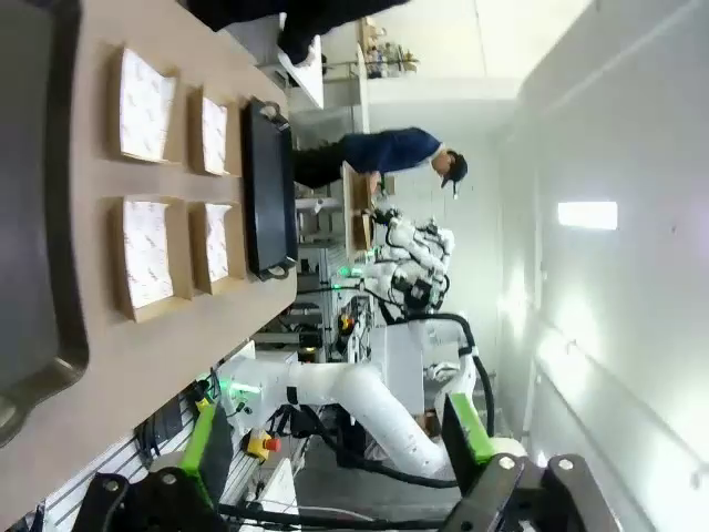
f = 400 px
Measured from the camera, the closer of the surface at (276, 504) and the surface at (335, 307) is the surface at (276, 504).
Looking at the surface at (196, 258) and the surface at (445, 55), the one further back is the surface at (445, 55).
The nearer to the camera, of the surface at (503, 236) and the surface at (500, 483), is the surface at (500, 483).
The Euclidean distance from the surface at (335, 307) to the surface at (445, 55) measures 10.8 ft.
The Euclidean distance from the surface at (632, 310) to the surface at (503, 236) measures 9.5 ft.
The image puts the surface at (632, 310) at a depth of 6.9 ft.
